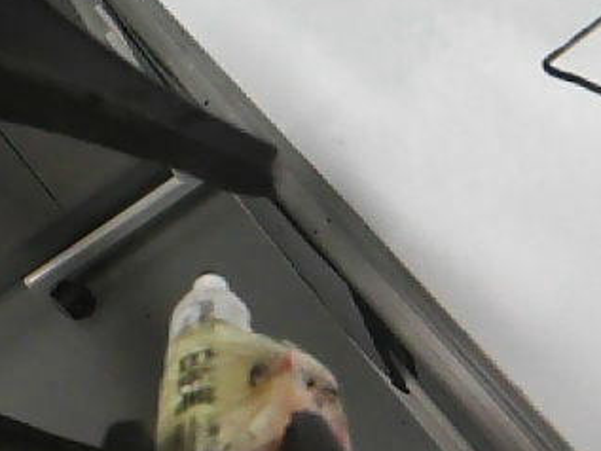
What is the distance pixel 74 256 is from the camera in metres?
1.384

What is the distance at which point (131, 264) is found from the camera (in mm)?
1416

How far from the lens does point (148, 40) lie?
41.4 cm

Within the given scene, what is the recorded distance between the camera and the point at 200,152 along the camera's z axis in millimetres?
160

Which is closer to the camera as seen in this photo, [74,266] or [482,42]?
[482,42]

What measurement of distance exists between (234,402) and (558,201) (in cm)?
17.4

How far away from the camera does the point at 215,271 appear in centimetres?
135.9

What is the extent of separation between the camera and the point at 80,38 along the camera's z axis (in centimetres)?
16.3

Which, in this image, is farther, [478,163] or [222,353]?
[478,163]

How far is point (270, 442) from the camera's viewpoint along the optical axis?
4.19 inches

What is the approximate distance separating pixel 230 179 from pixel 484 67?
5.47 inches

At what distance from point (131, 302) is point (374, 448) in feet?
1.420

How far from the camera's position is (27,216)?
1.324 m

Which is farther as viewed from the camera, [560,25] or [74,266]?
[74,266]

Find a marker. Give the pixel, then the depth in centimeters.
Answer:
[215, 429], 10.6 centimeters

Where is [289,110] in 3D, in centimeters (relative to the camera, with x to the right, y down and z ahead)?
(-0.4, -4.3, 35.2)

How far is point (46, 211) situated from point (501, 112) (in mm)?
1138

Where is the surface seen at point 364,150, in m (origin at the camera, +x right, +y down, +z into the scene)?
(0.022, -0.026, 0.322)
